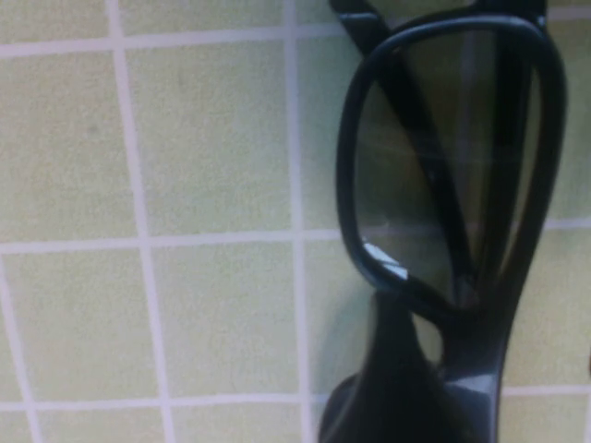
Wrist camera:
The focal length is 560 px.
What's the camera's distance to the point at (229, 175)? approximately 149mm
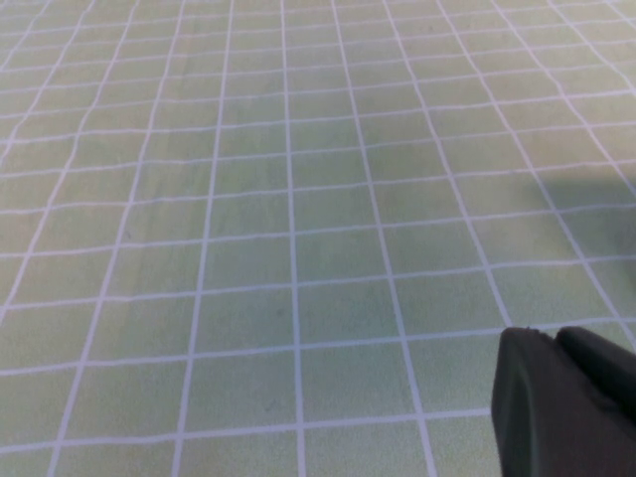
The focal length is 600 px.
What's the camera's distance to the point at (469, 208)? approximately 347mm
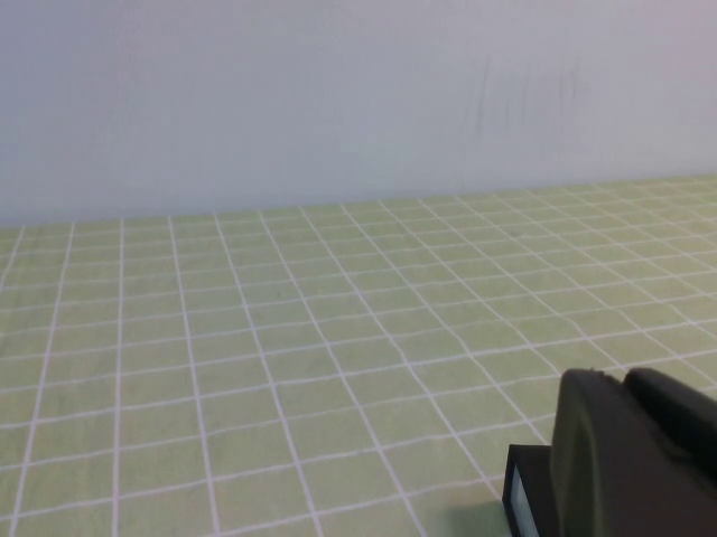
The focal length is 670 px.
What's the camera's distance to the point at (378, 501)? approximately 364mm
